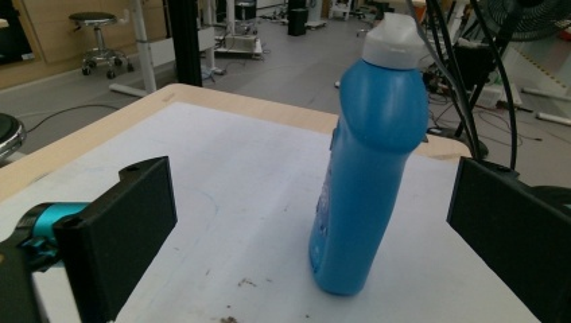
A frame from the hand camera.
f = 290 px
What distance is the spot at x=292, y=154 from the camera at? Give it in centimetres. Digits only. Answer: 40.5
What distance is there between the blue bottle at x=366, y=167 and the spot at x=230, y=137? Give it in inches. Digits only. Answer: 11.4
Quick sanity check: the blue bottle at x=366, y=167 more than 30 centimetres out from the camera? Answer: No
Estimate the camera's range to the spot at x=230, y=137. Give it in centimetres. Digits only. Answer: 42.5
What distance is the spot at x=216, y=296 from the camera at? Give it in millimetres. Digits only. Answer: 226
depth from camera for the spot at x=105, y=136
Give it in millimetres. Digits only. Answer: 440
